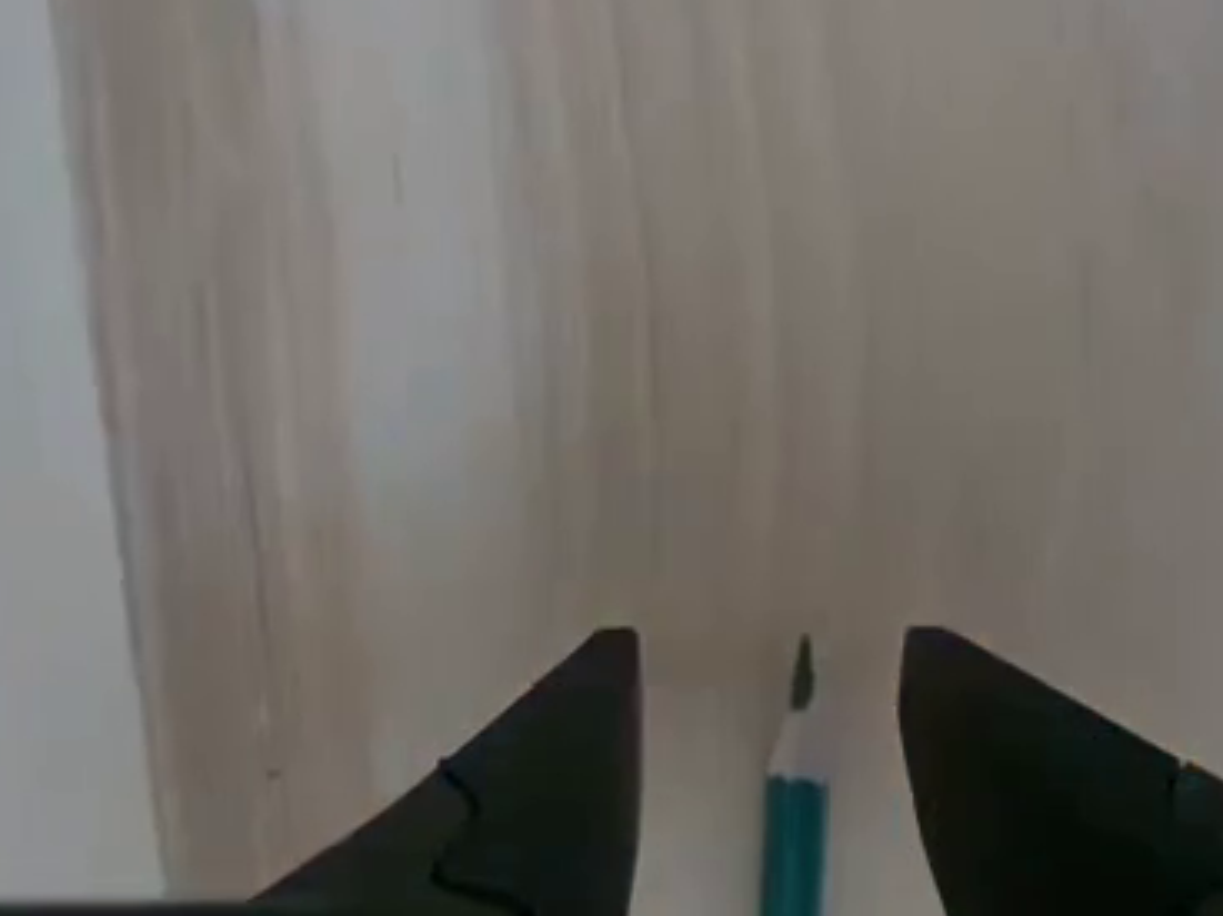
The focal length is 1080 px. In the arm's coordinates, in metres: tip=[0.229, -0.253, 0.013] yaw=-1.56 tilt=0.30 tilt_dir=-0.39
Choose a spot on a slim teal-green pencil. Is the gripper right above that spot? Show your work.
Slim teal-green pencil: pixel (788, 854)
Spot straight below the gripper: (729, 620)
Offset right in the image ≈ 0.008 m
Offset up in the image ≈ -0.031 m
Image right, in the arm's axes = (cos(yaw), sin(yaw)) = (cos(-1.56), sin(-1.56)) = (0.011, -1.000)
Image up, in the arm's axes = (-sin(yaw), cos(yaw)) = (1.000, 0.011)
Move = offset right * image right + offset up * image up = 0.008 * (0.011, -1.000) + (-0.031) * (1.000, 0.011) = (-0.031, -0.008) m
Goal = tip + move = (0.229, -0.253) + (-0.031, -0.008) = (0.198, -0.261) m
Length of the move = sqrt((-0.031)^2 + (-0.008)^2) = 0.032 m
Lined up (within 0.02 m)? 0.032 >= 0.02, so no
